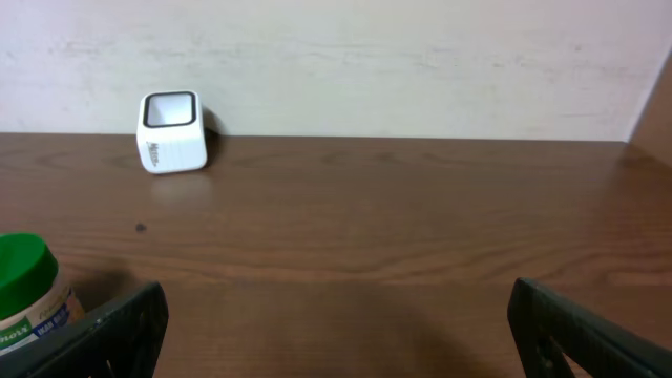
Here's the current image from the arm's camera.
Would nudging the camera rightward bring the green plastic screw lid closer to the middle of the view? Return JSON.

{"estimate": "no"}

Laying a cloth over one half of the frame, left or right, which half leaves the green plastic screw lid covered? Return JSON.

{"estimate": "left"}

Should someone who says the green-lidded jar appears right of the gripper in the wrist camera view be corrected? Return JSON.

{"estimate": "yes"}

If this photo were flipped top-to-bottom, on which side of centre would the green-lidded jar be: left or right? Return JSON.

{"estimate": "left"}

